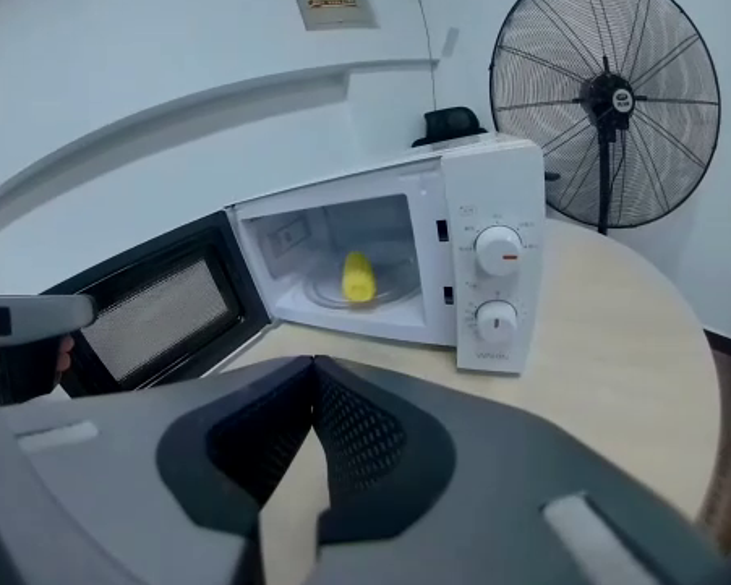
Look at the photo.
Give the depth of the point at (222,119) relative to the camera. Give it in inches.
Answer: Around 33.0 inches.
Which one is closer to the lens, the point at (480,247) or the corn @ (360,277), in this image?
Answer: The point at (480,247) is nearer the lens.
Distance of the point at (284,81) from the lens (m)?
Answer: About 0.879 metres from the camera.
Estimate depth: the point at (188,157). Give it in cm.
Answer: The camera is 83.0 centimetres from the point at (188,157).
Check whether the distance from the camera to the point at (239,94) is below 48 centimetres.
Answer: nope
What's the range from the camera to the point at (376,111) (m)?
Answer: That's 1.123 metres.
